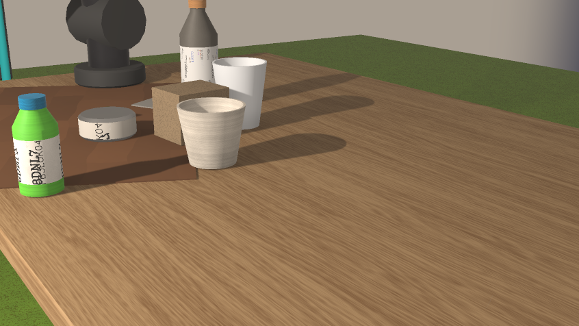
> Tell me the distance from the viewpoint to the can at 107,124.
999 millimetres
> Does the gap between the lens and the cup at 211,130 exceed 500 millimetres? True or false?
true
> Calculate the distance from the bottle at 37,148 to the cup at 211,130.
211 millimetres
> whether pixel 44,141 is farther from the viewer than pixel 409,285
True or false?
true
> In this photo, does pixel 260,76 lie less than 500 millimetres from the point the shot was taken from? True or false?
false
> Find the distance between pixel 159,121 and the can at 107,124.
76 millimetres
